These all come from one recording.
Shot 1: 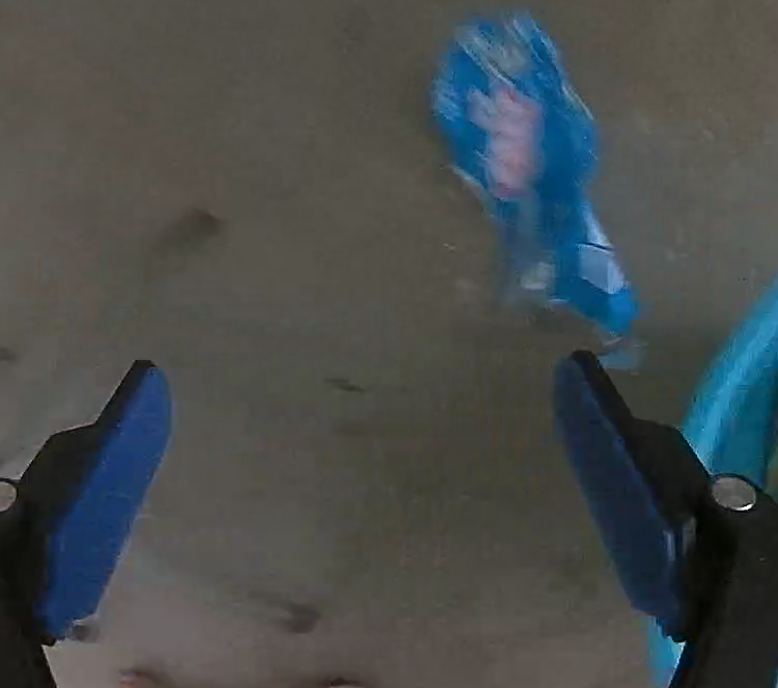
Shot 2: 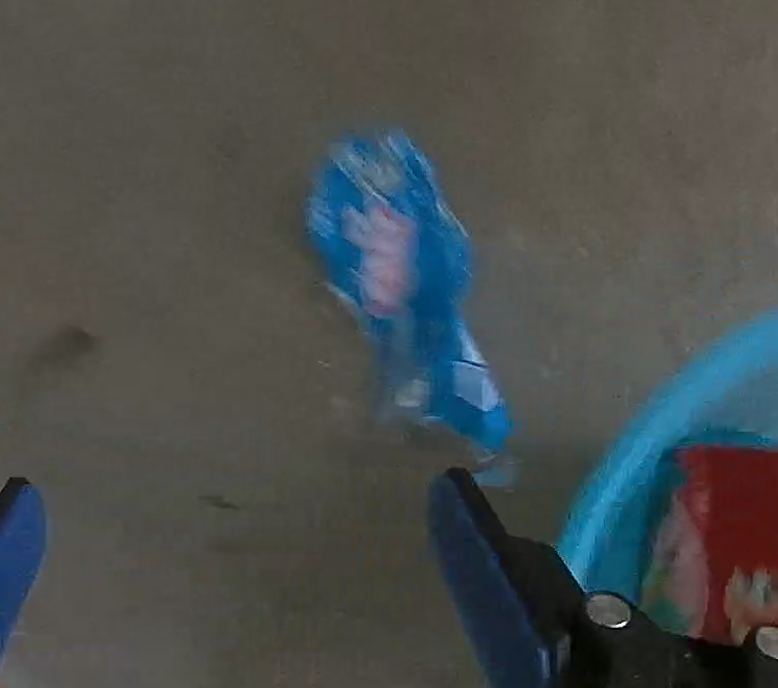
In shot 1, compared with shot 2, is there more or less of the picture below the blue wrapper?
more

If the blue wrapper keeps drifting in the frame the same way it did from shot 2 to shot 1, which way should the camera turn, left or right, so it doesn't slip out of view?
right

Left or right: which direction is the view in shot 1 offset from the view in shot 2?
left

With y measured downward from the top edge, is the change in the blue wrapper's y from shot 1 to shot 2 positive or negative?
positive

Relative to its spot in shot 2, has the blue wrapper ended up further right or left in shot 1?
right

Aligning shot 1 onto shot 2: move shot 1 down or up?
down

